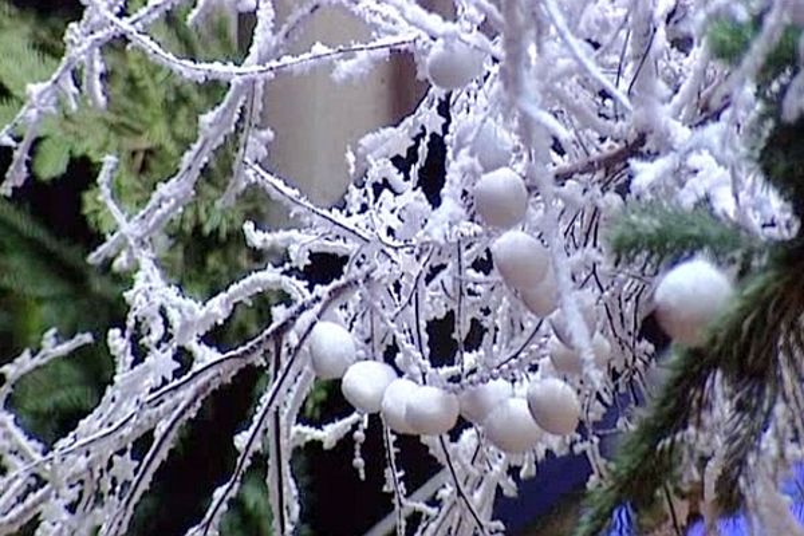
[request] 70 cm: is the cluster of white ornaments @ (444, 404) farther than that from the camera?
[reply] Yes.
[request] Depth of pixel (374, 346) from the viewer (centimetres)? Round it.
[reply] 205 cm.
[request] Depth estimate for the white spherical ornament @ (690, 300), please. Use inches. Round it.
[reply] 59 in.
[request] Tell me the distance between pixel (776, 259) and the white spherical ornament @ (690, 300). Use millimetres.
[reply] 72 mm.
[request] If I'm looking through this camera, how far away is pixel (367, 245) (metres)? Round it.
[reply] 2.03 m.
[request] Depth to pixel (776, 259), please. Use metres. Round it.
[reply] 1.50 m.
